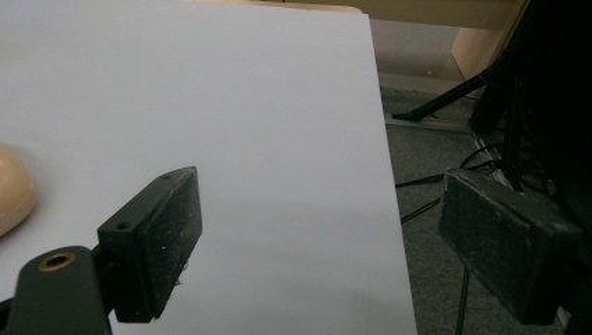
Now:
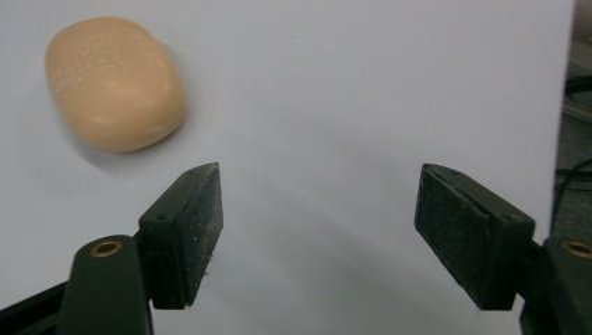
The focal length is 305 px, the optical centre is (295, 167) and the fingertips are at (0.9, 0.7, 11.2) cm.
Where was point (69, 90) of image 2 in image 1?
out of view
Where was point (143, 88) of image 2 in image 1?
out of view
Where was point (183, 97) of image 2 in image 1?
[30, 180]
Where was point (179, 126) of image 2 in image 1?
[31, 214]
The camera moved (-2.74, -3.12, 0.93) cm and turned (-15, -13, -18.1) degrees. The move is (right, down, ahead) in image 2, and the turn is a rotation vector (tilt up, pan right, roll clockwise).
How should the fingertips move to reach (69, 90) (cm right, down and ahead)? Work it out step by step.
Match in image 1: out of view, so can't triangulate
Depth by eye: about 13.6 cm
Right of the camera = (x - centre x) * depth / focal length = (69 - 295) * 13.6 / 305 = -10.1 cm
Down from the camera = (y - centre y) * depth / focal length = (90 - 167) * 13.6 / 305 = -3.4 cm
From the fingertips = (right, down, depth) - fingertips = (-10.1, -3.4, 13.6) - (0.9, 0.7, 11.2) = (-11.0, -4.1, 2.4) cm
Would closing now pinch that exact spot? no
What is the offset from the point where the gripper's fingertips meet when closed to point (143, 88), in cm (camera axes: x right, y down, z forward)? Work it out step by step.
Match in image 1: out of view, so can't triangulate
Depth by eye: about 13.9 cm
Right of the camera = (x - centre x) * depth / focal length = (143 - 295) * 13.9 / 305 = -6.9 cm
Down from the camera = (y - centre y) * depth / focal length = (88 - 167) * 13.9 / 305 = -3.6 cm
From the fingertips = (right, down, depth) - fingertips = (-6.9, -3.6, 13.9) - (0.9, 0.7, 11.2) = (-7.8, -4.3, 2.7) cm
Would closing now pinch that exact spot? no
